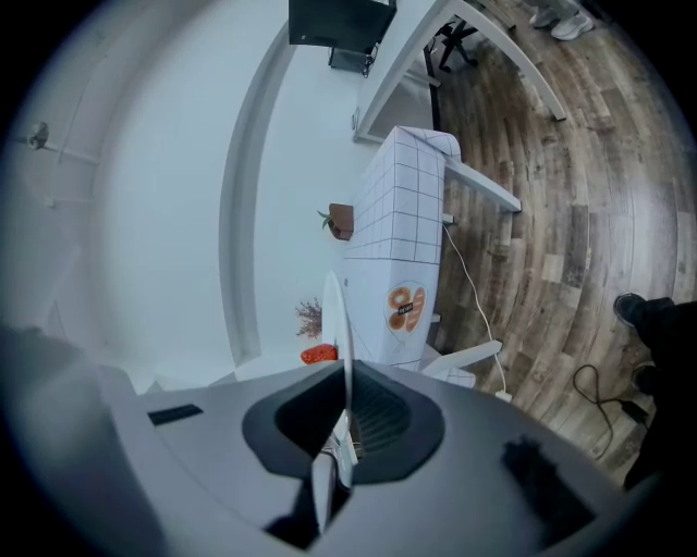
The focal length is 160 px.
Point (423, 283) and point (277, 332): which one is nearer to the camera?
Answer:
Should be point (423, 283).
What is the true 3D distance from point (449, 372) to point (277, 332)?
Answer:
That's roughly 100.9 centimetres.
Estimate depth: point (447, 162).
Answer:
I'd estimate 39.9 centimetres.
How far does the camera sit from point (476, 317)?
Answer:
78.0 centimetres.
Which is closest to the camera between point (335, 227) and point (449, 372)?
Answer:
Looks like point (449, 372).
camera to point (468, 262) distance pls
Answer:
That's 85.0 centimetres.
Point (423, 283) from point (447, 162), distance?
Answer:
About 38.1 centimetres.
